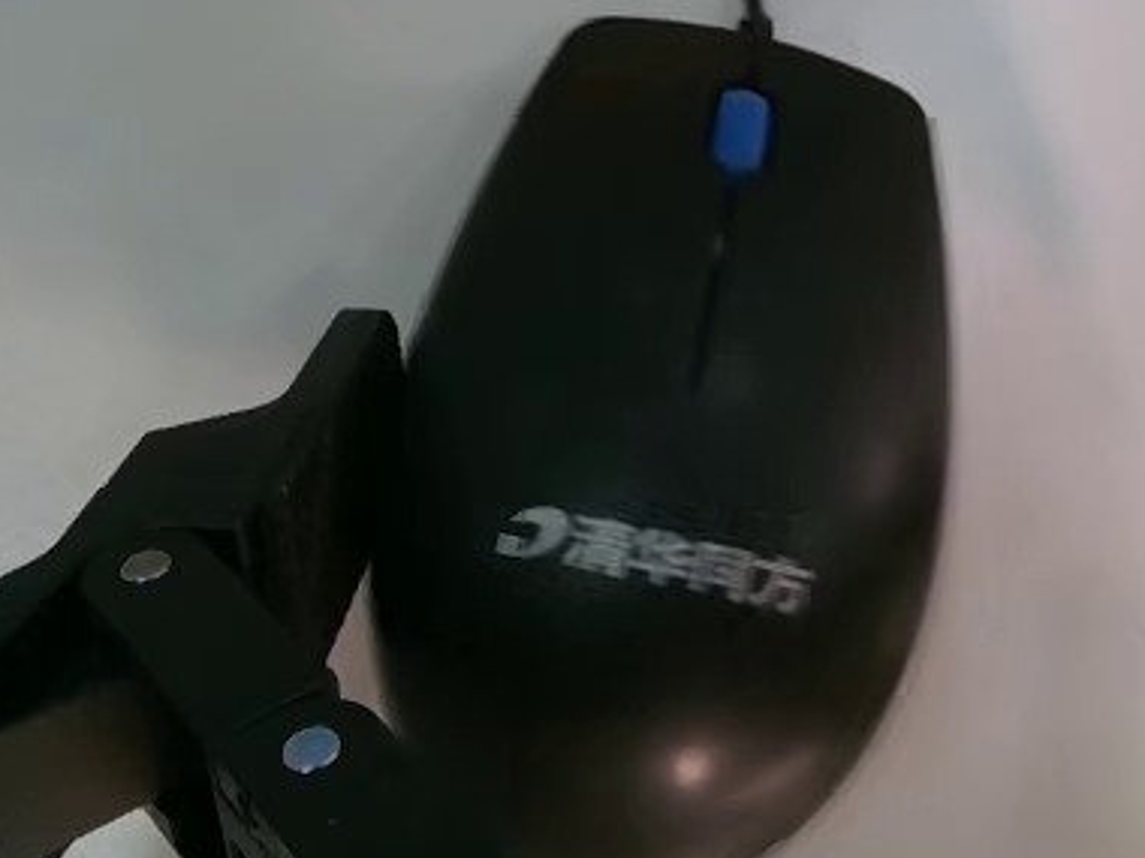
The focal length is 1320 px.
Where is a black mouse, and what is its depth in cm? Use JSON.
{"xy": [655, 546], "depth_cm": 13.4}
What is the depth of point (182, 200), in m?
0.177
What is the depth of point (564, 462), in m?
0.137
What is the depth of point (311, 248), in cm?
17.8
